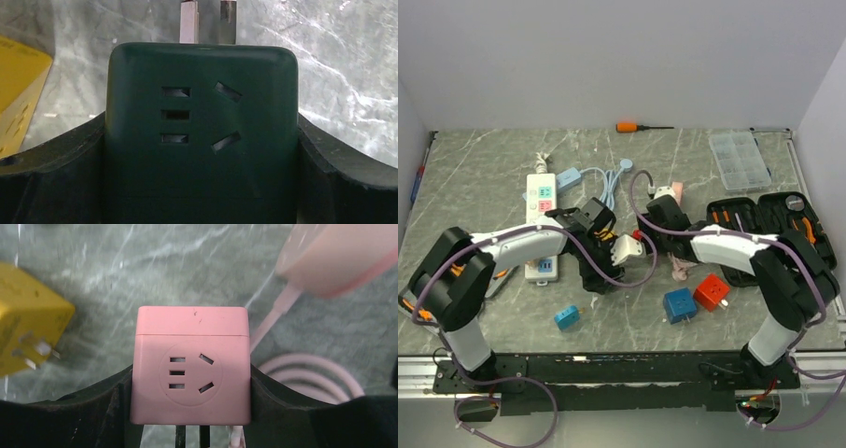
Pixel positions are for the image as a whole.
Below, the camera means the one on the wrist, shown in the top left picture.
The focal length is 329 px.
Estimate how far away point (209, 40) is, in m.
0.167
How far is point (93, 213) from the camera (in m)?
0.090
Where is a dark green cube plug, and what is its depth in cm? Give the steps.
Position in the image: (200, 109)
Endpoints: (104, 143), (297, 146)
Apparent span = sqrt((297 - 104)**2 + (146 - 143)**2) = 193 px
Physical span ~ 5.5 cm
Distance from the camera = focal length * physical span / apparent span = 329 * 5.5 / 193 = 9.4 cm
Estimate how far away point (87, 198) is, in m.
0.086
